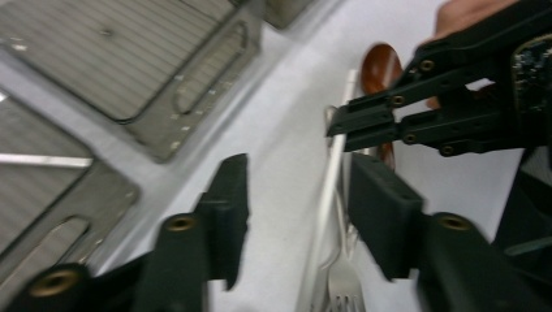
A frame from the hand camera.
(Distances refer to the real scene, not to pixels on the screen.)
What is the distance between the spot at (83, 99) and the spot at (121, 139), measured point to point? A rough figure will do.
3 inches
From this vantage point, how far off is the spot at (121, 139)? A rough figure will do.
Maybe 9 inches.
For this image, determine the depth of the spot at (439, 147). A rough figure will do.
About 7 inches from the camera.
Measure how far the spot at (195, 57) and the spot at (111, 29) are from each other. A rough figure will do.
Looks like 6 inches.
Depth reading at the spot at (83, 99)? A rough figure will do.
The spot at (83, 99) sits about 6 inches away.
